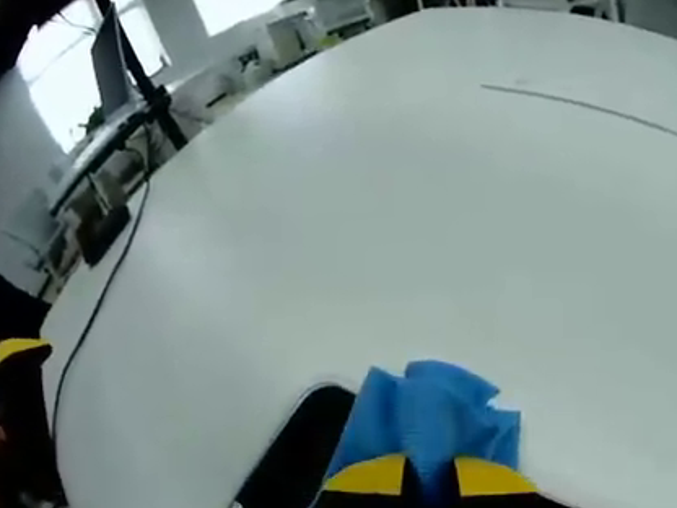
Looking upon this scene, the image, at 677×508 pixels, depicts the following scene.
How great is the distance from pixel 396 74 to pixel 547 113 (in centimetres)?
23.2

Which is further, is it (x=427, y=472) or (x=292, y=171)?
(x=292, y=171)

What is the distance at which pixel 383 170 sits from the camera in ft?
0.858

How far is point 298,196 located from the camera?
0.917 feet

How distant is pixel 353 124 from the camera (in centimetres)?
33.9

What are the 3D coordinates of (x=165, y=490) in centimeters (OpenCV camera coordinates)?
(-11.4, 13.1, 15.1)

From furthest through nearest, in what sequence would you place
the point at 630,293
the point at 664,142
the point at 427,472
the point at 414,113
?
the point at 414,113
the point at 664,142
the point at 630,293
the point at 427,472

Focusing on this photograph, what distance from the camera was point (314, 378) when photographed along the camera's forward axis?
0.164 m

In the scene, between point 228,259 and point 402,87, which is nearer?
point 228,259

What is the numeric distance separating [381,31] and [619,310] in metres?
0.803

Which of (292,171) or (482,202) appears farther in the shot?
(292,171)

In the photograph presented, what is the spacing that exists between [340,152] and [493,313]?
0.692 ft

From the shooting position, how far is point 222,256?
26.6 cm

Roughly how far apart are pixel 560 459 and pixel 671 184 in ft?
0.698

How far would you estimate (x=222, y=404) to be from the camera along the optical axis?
175 mm

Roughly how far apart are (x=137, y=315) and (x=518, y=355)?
29.9cm

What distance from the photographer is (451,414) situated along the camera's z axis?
0.101 meters

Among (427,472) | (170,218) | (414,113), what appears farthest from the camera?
(170,218)

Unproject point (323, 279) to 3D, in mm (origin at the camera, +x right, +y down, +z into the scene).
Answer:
(-9, 15, 207)

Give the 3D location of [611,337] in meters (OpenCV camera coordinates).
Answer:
(0.123, 0.035, 0.117)

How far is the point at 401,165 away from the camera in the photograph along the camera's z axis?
25.9cm

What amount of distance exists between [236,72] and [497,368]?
5.070 meters

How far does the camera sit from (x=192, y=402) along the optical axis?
0.604 feet
